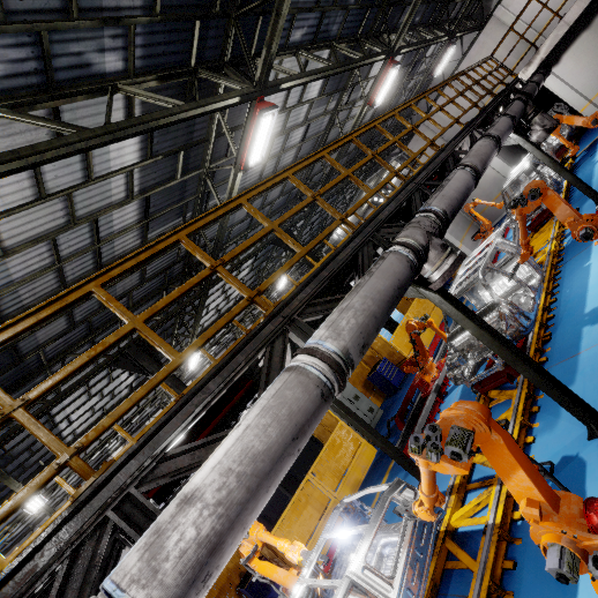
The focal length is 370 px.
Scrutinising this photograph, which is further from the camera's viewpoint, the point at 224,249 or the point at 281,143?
the point at 224,249

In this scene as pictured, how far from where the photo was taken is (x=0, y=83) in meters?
5.36

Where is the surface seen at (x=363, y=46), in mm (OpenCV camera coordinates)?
(2149, -8283, 12221)

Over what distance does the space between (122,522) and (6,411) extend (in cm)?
108

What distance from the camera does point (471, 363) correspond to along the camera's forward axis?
726 centimetres

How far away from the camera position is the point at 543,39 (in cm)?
2134

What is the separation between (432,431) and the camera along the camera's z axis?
119 inches

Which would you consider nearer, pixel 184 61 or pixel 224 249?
pixel 184 61

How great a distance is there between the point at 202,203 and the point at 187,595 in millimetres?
10824

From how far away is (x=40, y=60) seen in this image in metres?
5.56

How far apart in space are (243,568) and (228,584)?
51cm

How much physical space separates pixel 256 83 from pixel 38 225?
17.2ft

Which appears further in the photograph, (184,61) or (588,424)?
(184,61)

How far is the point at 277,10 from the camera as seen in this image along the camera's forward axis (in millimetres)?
7057

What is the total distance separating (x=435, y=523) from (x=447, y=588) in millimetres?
1738

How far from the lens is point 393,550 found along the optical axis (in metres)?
4.99

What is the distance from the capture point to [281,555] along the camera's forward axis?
9.03m

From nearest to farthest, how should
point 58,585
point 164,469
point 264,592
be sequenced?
1. point 58,585
2. point 164,469
3. point 264,592

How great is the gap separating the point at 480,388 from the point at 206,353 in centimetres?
570

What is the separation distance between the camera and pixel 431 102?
9025 millimetres

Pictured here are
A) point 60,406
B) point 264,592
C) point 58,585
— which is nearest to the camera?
point 58,585

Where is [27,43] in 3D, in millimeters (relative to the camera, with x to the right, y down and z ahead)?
(-3612, -3415, 5285)

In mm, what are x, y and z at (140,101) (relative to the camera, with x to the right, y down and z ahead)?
(-3002, -3777, 7378)
